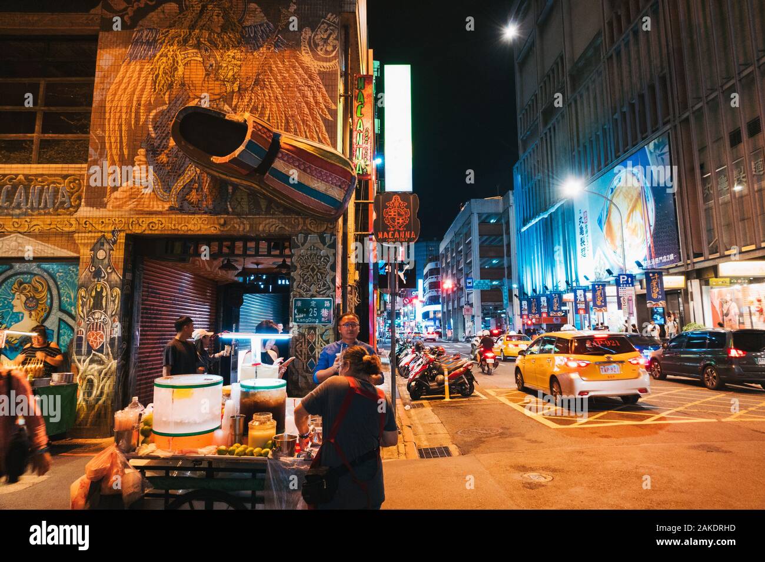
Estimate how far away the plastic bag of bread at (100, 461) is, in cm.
323.8
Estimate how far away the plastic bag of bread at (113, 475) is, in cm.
326.0
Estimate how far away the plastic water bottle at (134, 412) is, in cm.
382.6
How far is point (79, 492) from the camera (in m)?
3.21
